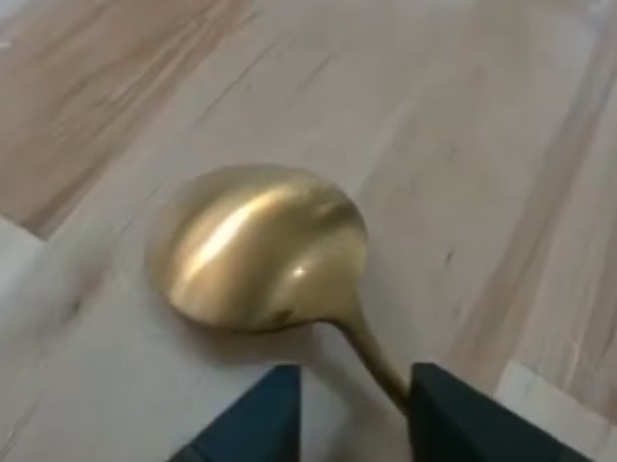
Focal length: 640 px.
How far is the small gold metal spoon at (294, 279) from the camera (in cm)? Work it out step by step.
Real size ≈ 3.0 cm
Opposite edges: (273, 331), (335, 185)
Size in the image = √((335 - 273)² + (331 - 185)²) = 159 px
Depth = focal length · real size / size in the image = 640 · 3.0 / 159 = 12.1 cm
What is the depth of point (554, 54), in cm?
17.1
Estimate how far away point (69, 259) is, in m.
0.116
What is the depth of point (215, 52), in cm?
14.1
